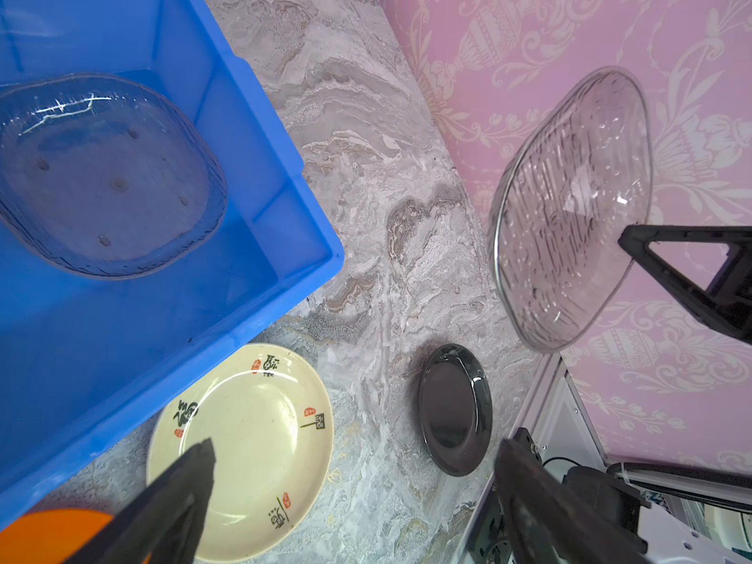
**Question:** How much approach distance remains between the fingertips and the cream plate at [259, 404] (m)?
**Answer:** Around 0.145 metres to go.

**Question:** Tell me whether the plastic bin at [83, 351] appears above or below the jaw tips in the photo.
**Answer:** The plastic bin at [83, 351] appears above the jaw tips in the photo.

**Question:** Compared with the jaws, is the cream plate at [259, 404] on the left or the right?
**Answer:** That's left.

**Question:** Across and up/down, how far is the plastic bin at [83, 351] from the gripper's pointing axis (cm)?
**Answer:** Move the gripper 18.6 centimetres to the left and 5.4 centimetres down.

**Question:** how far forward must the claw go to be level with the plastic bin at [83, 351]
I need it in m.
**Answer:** Looks like 0.116 metres.

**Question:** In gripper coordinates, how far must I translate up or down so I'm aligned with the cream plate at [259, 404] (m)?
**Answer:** The up/down move of the end effector in its own frame that lines it up with the cream plate at [259, 404] is 0.135 metres down.

